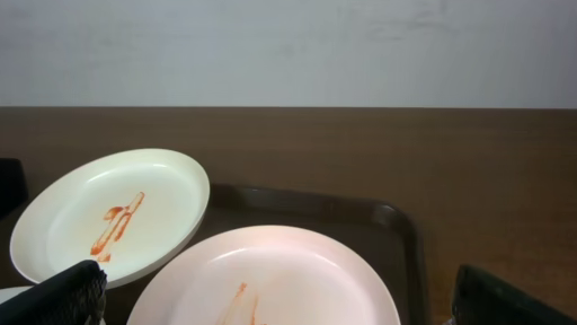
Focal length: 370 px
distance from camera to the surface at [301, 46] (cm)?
57.1 centimeters

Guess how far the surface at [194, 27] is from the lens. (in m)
0.572 meters

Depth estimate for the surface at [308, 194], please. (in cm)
38.5 centimeters

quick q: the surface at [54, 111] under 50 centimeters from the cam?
No

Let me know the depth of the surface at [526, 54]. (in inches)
21.5 inches

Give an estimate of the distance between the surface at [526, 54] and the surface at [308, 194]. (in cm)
41.9 centimeters

